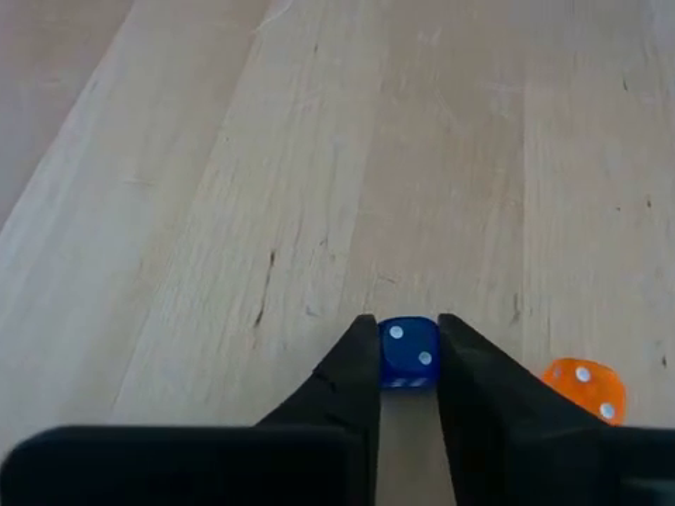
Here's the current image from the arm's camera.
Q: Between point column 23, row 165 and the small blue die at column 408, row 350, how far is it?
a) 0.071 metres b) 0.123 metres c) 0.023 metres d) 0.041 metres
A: b)
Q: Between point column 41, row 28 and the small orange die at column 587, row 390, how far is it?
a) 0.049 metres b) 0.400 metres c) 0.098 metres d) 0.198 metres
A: d)
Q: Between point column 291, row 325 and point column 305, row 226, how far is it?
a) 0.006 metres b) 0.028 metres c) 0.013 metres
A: b)
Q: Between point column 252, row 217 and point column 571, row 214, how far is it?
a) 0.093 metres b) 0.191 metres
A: a)
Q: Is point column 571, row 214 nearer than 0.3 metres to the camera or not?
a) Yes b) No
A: a)
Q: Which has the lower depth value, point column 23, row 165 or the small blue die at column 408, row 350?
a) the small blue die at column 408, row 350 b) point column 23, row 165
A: a)
